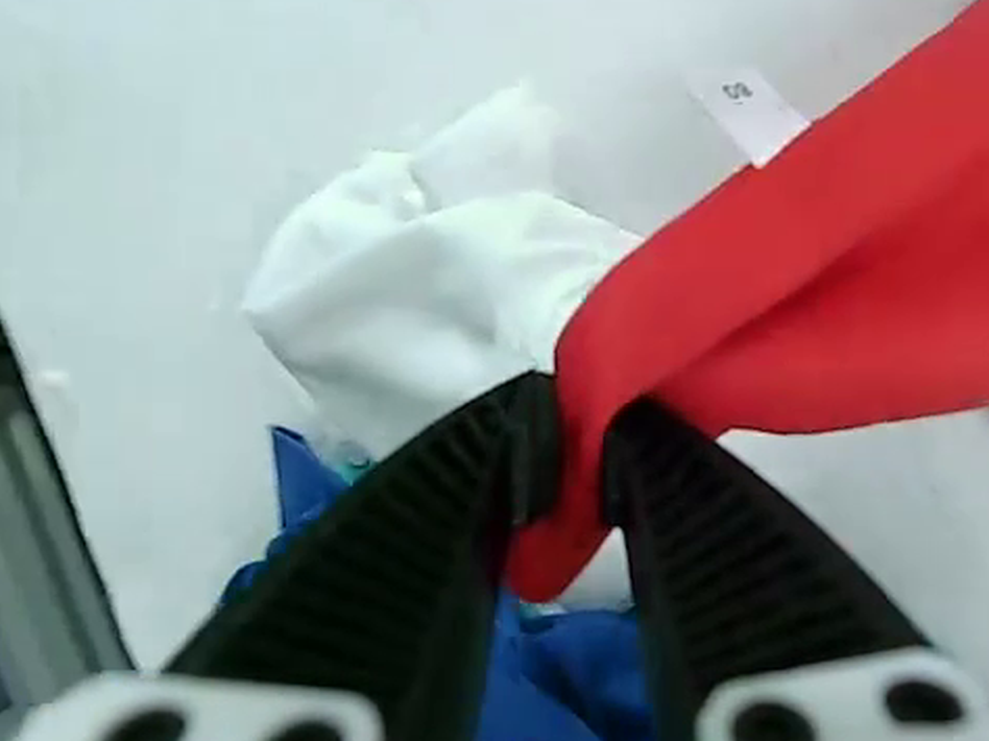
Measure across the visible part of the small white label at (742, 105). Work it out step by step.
Actual size ≈ 2.0 cm
Endpoints: (722, 125), (768, 83)
Size in pixels = sqrt((768 - 722)^2 + (125 - 83)^2) = 62 px
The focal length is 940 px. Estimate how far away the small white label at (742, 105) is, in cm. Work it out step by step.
Distance from the camera = focal length * actual size / size in pixels = 940 * 2.0 / 62 = 30.3 cm
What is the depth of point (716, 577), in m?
0.093
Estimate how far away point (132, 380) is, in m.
0.439
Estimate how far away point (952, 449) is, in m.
0.288
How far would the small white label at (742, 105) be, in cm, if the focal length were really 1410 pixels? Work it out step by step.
Distance from the camera = focal length * actual size / size in pixels = 1410 * 2.0 / 62 = 45.5 cm
